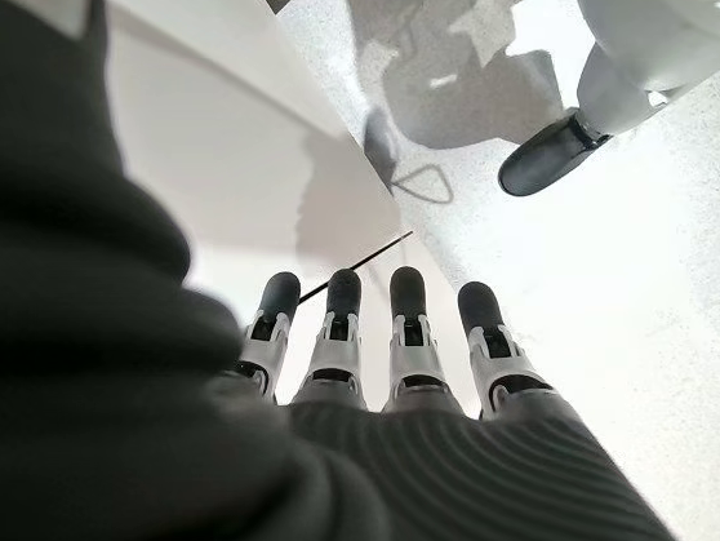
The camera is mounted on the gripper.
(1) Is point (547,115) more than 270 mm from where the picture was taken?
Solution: yep
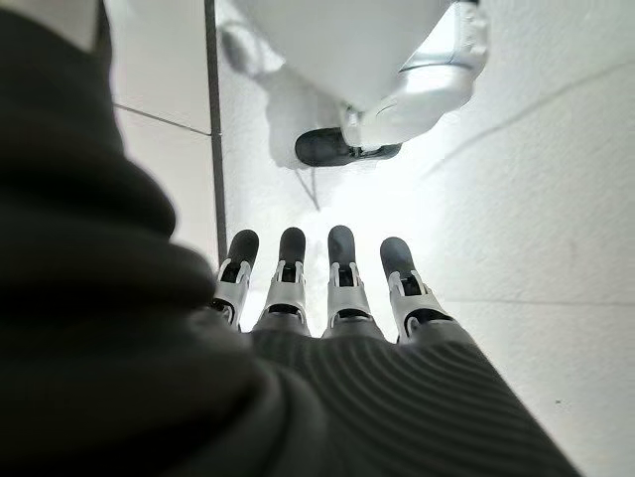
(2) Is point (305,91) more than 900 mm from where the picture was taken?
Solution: nope
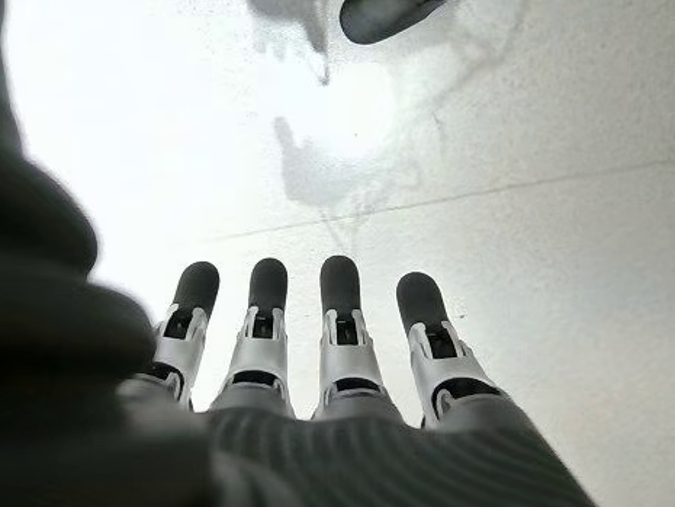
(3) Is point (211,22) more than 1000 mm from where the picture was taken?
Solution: nope
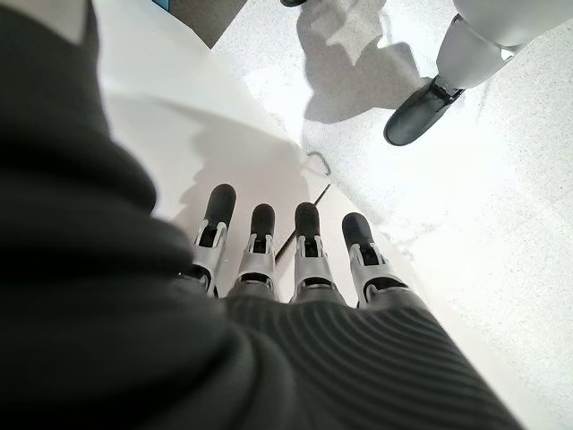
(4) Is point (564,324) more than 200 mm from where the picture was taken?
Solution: yep
